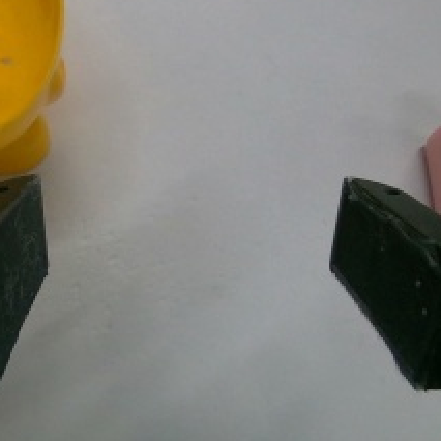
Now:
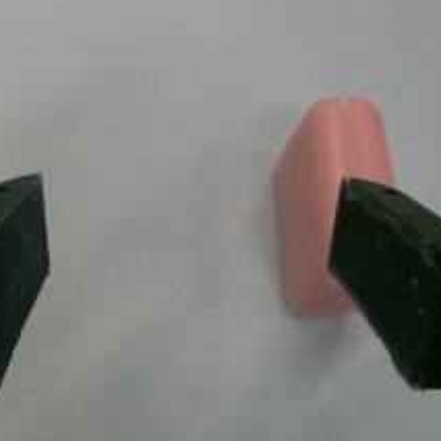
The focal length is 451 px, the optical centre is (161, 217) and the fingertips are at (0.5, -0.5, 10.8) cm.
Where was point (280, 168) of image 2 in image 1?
[436, 143]
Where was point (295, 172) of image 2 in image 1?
out of view
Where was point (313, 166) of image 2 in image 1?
out of view
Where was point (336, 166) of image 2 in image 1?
out of view
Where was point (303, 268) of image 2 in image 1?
out of view
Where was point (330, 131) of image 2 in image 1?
out of view
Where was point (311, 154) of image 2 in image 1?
out of view
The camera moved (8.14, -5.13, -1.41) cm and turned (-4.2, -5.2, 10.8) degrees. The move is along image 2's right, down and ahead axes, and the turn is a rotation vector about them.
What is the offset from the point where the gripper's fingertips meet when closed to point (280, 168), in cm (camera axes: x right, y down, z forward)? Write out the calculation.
In image 1: (436, 143)
Lens distortion: small
With the camera's turn undone = (436, 143) rotated by (4.2, 5.2, -10.8) degrees = (478, 44)
Shift in x = 478 - 280 = 198 px
Pixels from centre = 478 - 161 = 317 px
Depth = (focal length * move right - pixels from centre * move ahead) / shift = (451 * 8.14 - 317 * (-1.41)) / 198 = (3671.14 - (-446.97)) / 198 = 4118.11 / 198 = 20.8 cm
Right of the camera = (x - centre x) * depth / focal length = (280 - 161) * 20.8 / 451 = 5.5 cm
Down from the camera = (y - centre y) * depth / focal length = (168 - 217) * 20.8 / 451 = -2.3 cm
From the fingertips = (right, down, depth) - fingertips = (5.5, -2.3, 20.8) - (0.5, -0.5, 10.8) = (5.0, -1.8, 10.0) cm
Would closing now pinch that exact spot? no
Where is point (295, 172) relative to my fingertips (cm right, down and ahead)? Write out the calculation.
In image 1: out of view, so can't triangulate
Depth by eye: about 18.6 cm
Right of the camera = (x - centre x) * depth / focal length = (295 - 161) * 18.6 / 451 = 5.5 cm
Down from the camera = (y - centre y) * depth / focal length = (172 - 217) * 18.6 / 451 = -1.9 cm
From the fingertips = (right, down, depth) - fingertips = (5.5, -1.9, 18.6) - (0.5, -0.5, 10.8) = (5.0, -1.4, 7.8) cm
Would closing now pinch that exact spot? no
